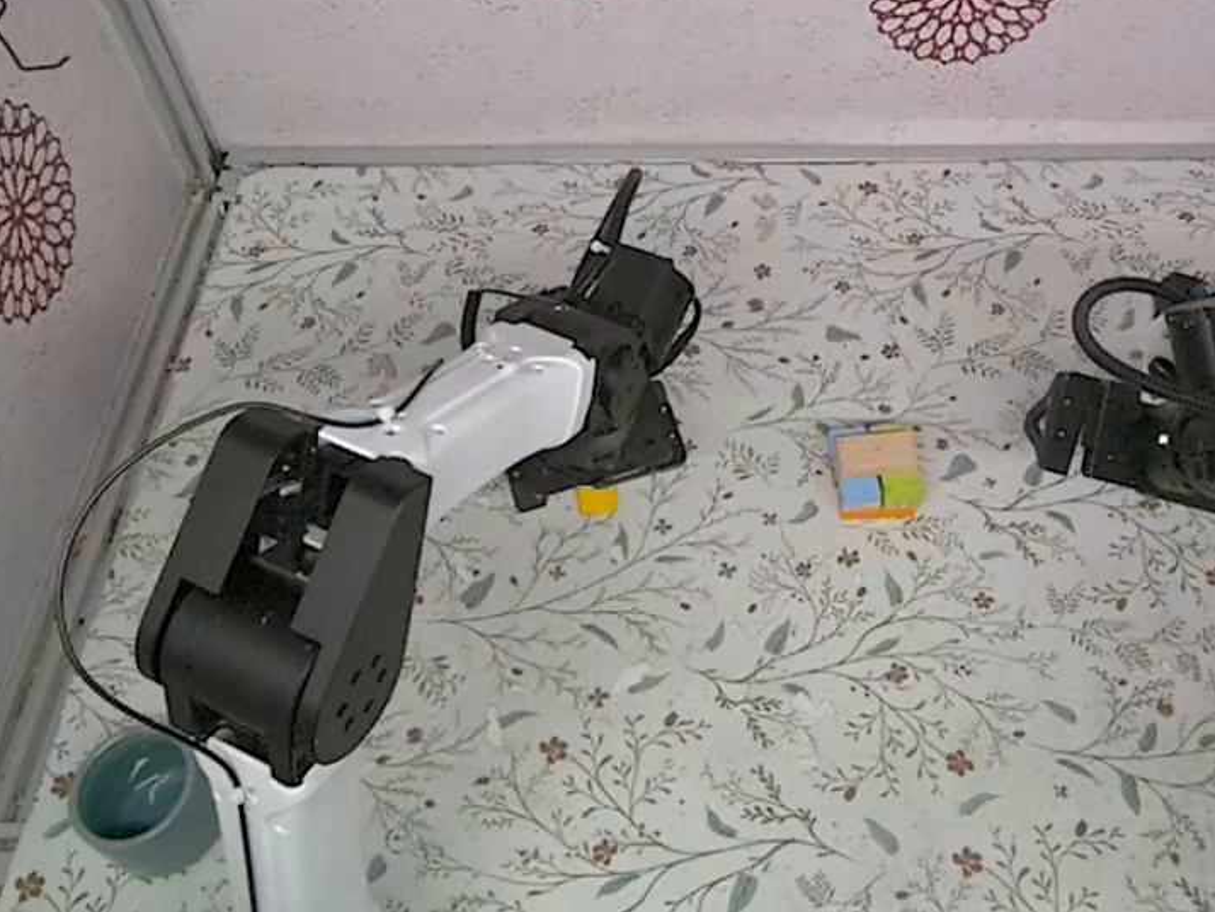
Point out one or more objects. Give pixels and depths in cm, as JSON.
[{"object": "plain tan wood block", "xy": [887, 453], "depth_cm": 96.9}, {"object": "teal ceramic cup", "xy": [138, 798], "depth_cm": 83.9}]
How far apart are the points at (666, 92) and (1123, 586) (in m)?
0.620
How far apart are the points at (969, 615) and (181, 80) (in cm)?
86.5
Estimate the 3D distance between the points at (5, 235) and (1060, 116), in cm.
93.8
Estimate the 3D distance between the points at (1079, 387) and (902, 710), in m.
0.264
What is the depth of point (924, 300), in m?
1.130
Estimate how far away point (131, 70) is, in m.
1.158
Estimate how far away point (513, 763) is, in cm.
87.2
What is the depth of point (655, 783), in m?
0.861
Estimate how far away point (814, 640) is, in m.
0.926
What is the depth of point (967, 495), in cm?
100.3
